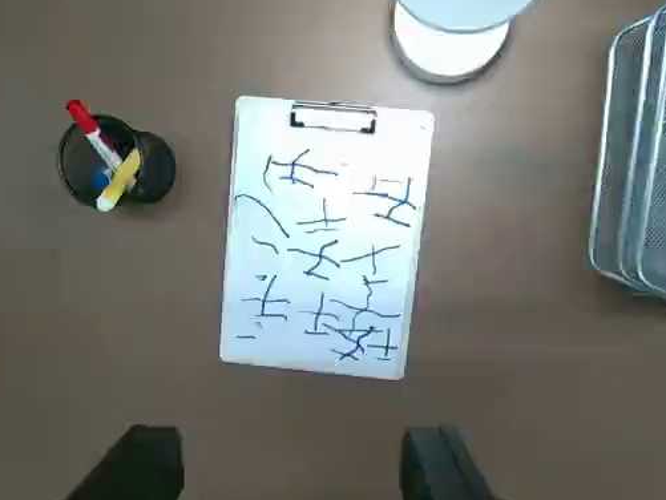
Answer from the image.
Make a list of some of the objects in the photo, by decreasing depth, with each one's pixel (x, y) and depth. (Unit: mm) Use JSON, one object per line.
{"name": "white clipboard", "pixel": [325, 226], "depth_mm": 589}
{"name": "black mesh pen holder", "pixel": [84, 173], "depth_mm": 524}
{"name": "yellow and white marker", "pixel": [124, 177], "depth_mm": 519}
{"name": "silver mesh tray", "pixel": [626, 51], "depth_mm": 498}
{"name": "red and white marker", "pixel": [77, 111], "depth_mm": 467}

